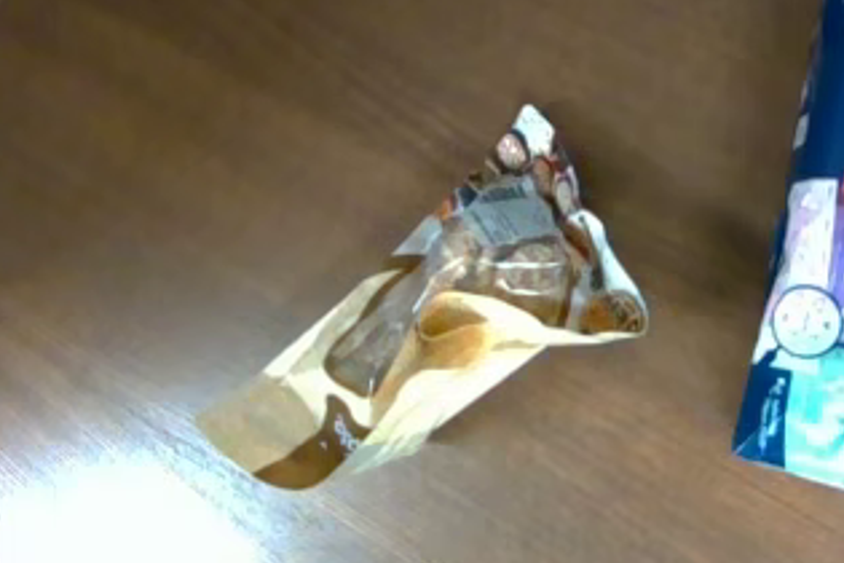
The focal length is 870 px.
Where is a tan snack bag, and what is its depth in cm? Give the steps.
Location: (502, 282)
Opposite edges: (298, 490), (589, 213)
Apparent size = sqrt((589 - 298)^2 + (490 - 213)^2) = 402 px
Real size: about 17.8 cm
Depth = focal length * real size / apparent size = 870 * 17.8 / 402 = 38.5 cm
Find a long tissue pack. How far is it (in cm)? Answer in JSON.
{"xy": [842, 414], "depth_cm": 31.9}
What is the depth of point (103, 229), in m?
0.508
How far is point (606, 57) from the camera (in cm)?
43.0
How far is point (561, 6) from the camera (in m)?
0.442
